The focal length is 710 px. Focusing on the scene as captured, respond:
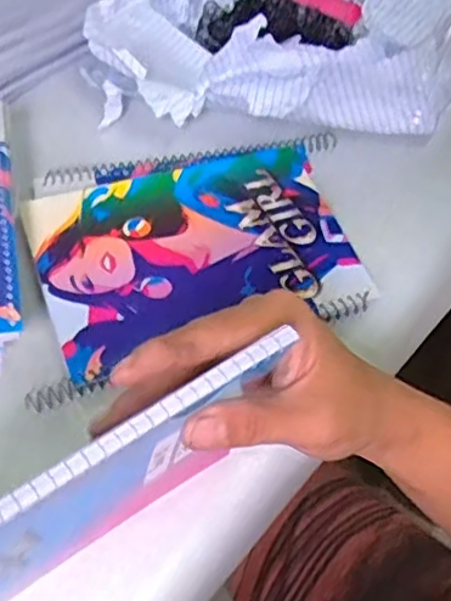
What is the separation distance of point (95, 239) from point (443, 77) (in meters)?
0.282

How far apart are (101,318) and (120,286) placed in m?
0.027

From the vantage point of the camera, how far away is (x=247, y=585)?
0.546 meters

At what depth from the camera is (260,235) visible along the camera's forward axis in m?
0.469

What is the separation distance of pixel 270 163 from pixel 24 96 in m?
0.189

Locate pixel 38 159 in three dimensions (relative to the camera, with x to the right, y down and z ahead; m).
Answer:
(-0.137, -0.101, 0.526)

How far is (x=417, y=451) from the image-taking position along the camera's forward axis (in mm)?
318

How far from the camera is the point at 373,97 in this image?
20.87 inches

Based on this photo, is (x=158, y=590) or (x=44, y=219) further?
(x=44, y=219)

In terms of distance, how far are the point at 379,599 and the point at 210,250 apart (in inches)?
10.02

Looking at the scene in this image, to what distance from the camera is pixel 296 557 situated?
0.492 metres

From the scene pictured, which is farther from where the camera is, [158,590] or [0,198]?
[0,198]

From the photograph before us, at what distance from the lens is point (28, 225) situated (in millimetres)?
463

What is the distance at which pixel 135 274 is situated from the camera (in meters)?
0.445

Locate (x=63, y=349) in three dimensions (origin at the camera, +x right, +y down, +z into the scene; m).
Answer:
(-0.094, 0.029, 0.410)

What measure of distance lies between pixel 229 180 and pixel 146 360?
0.271 m

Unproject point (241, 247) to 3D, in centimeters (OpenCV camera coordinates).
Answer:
(1.0, -3.3, 46.2)

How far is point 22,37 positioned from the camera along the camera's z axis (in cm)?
54.4

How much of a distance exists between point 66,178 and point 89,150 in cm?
4.5

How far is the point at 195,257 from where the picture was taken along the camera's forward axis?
45.5cm
